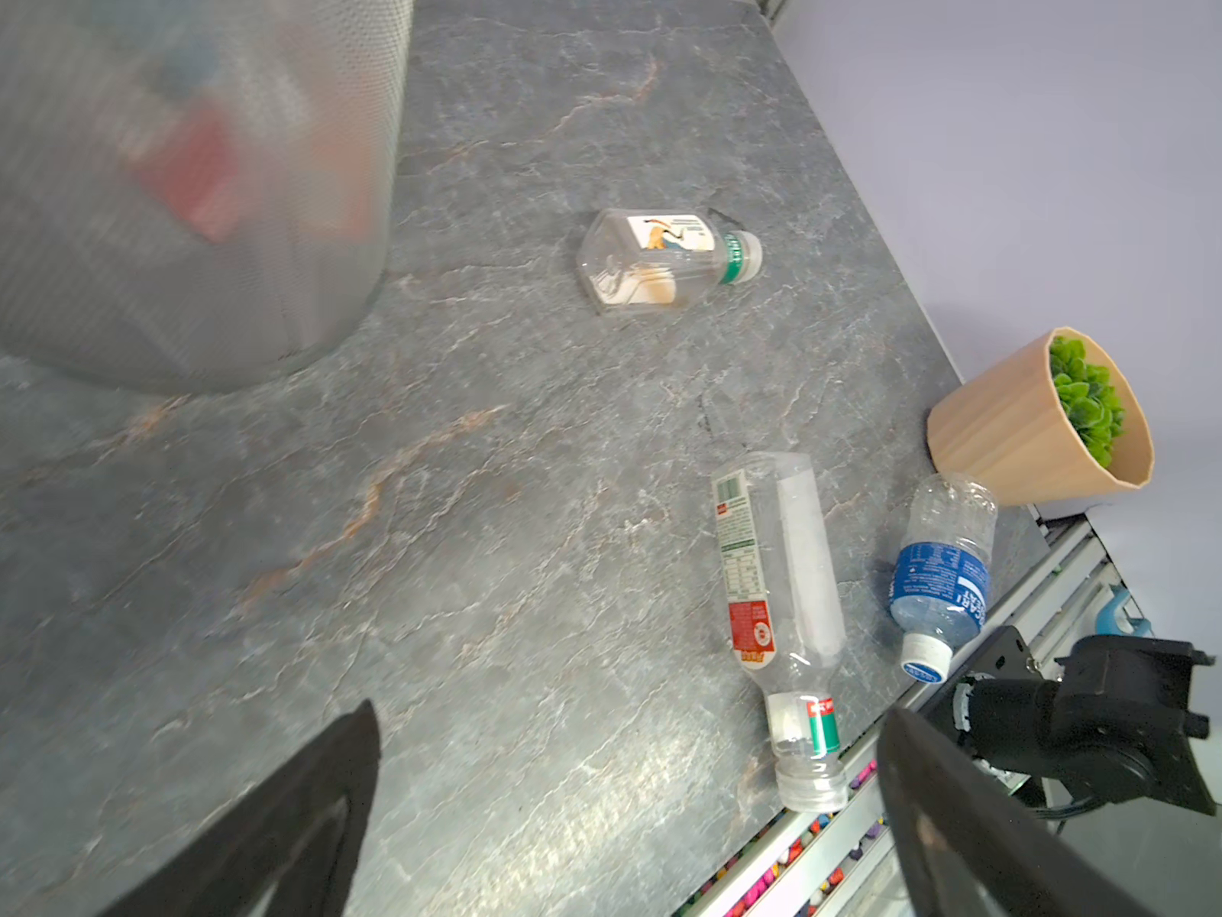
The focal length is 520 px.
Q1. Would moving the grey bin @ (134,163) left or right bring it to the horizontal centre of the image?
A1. right

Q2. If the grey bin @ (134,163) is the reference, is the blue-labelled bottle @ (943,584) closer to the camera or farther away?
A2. farther

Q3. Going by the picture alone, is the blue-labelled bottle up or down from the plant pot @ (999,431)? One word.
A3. down

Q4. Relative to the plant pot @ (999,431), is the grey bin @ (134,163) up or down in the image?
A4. up

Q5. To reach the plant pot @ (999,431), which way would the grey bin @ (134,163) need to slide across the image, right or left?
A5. right

